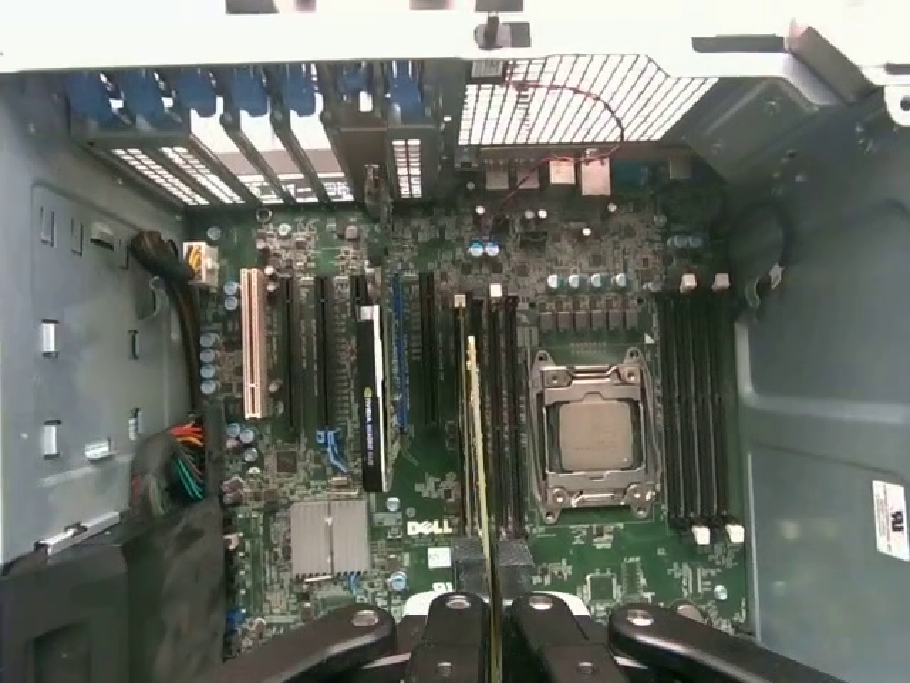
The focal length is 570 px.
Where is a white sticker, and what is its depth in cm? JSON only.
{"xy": [887, 520], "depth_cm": 23.4}
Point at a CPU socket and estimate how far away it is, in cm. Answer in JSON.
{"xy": [593, 434], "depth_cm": 33.2}
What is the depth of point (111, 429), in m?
0.251
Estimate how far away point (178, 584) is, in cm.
25.2
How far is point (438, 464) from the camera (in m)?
0.336
